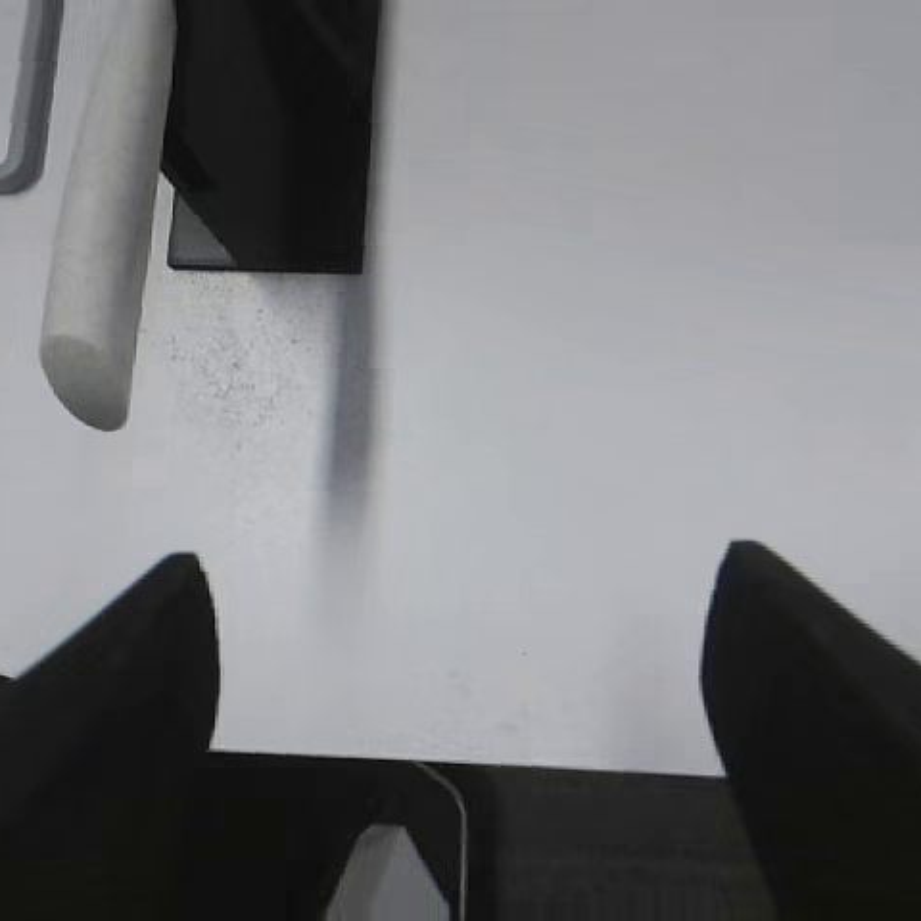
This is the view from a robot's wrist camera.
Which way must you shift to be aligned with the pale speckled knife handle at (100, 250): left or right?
Left, as far as I can tell.
